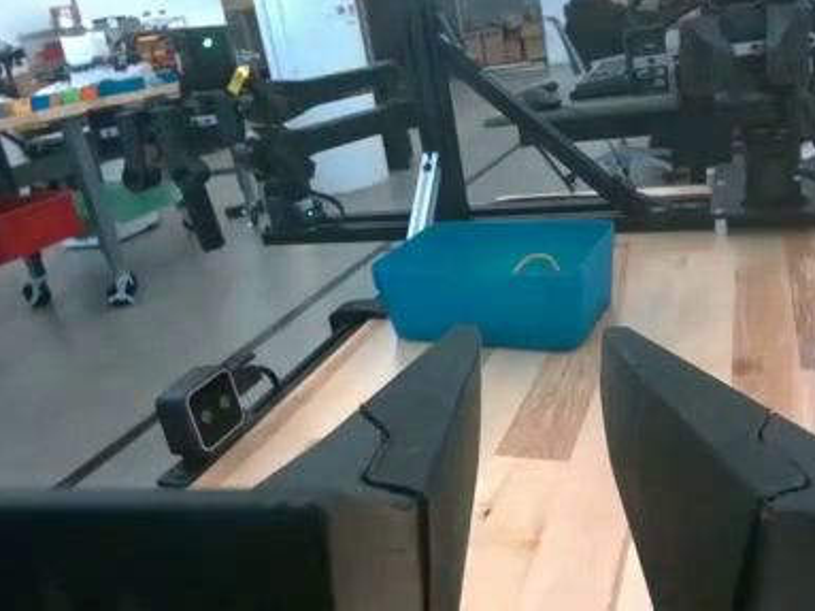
Does the TCP fall short of the teal-blue bin at (509, 277) after 20 centimetres along its heading? Yep.
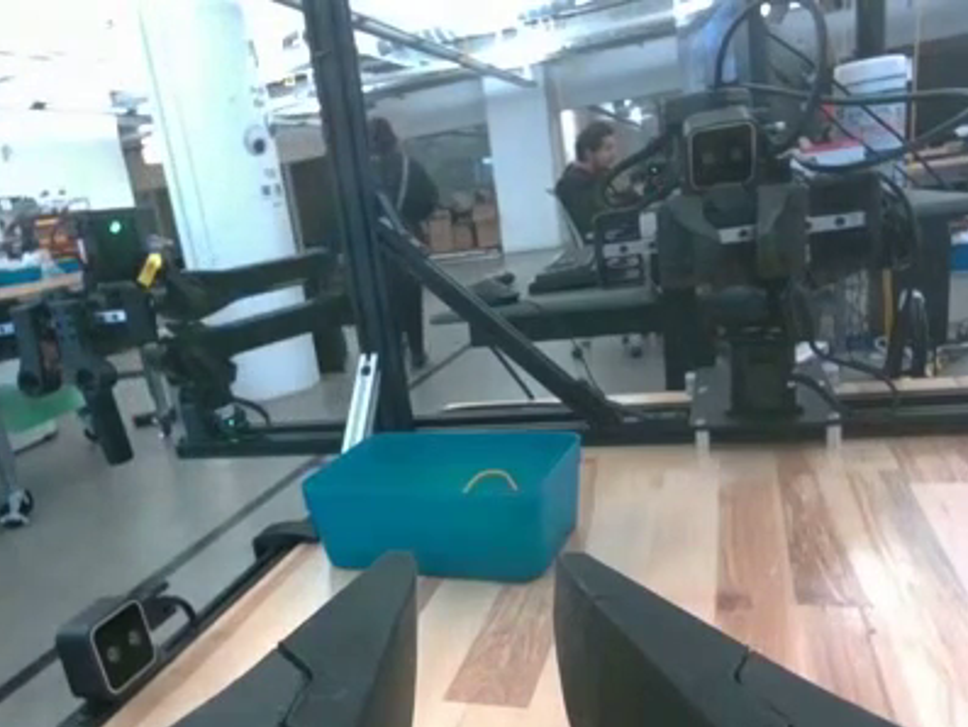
Does the TCP fall short of the teal-blue bin at (396, 498) after 30 centimetres along its heading? Yep.
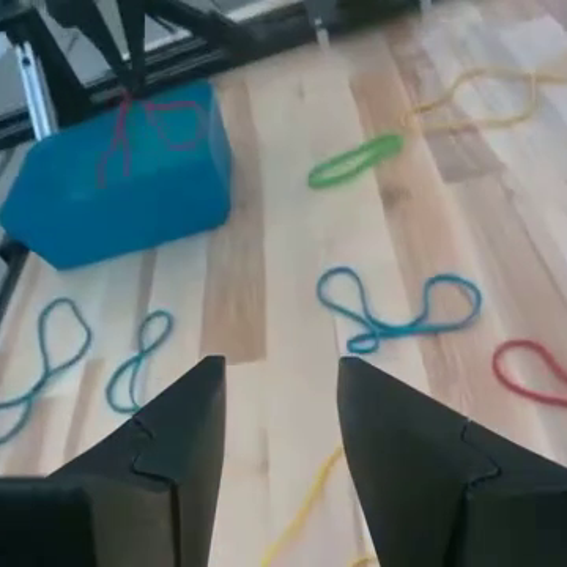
Does the TCP fall short of the teal-blue bin at (87, 213) after 40 centimetres along its heading? Nope.
